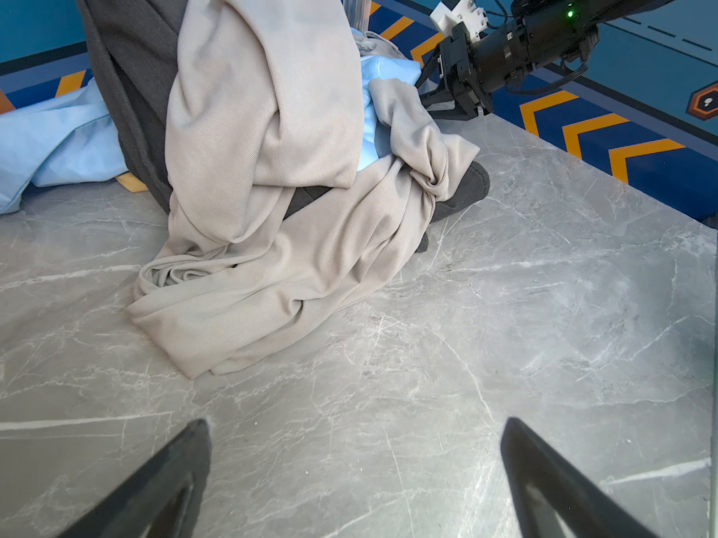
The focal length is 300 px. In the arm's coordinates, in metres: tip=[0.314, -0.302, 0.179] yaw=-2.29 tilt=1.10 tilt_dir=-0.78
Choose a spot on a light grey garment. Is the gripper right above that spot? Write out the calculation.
Light grey garment: at (249, 275)
Spot straight below the gripper: (331, 473)
Gap right in the image ≈ -0.084 m
Gap up in the image ≈ 0.146 m
Image right, in the arm's axes = (cos(yaw), sin(yaw)) = (cos(-2.29), sin(-2.29)) = (-0.659, -0.752)
Image up, in the arm's axes = (-sin(yaw), cos(yaw)) = (0.752, -0.659)
Move = gap right * image right + gap up * image up = -0.084 * (-0.659, -0.752) + 0.146 * (0.752, -0.659) = (0.165, -0.033) m
New position = tip + move = (0.314, -0.302) + (0.165, -0.033) = (0.479, -0.335) m
Length of the move = sqrt(0.165^2 + (-0.033)^2) = 0.168 m
Lined up (within 0.02 m)? 0.168 >= 0.02, so no
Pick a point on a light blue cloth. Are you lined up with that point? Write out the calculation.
Light blue cloth: at (384, 68)
Spot straight below the gripper: (331, 473)
Gap right in the image ≈ 0.046 m
Gap up in the image ≈ 0.400 m
Image right, in the arm's axes = (cos(yaw), sin(yaw)) = (cos(-2.29), sin(-2.29)) = (-0.659, -0.752)
Image up, in the arm's axes = (-sin(yaw), cos(yaw)) = (0.752, -0.659)
Move = gap right * image right + gap up * image up = 0.046 * (-0.659, -0.752) + 0.400 * (0.752, -0.659) = (0.270, -0.298) m
New position = tip + move = (0.314, -0.302) + (0.270, -0.298) = (0.584, -0.600) m
Length of the move = sqrt(0.270^2 + (-0.298)^2) = 0.402 m
Lined up (within 0.02 m)? 0.402 >= 0.02, so no
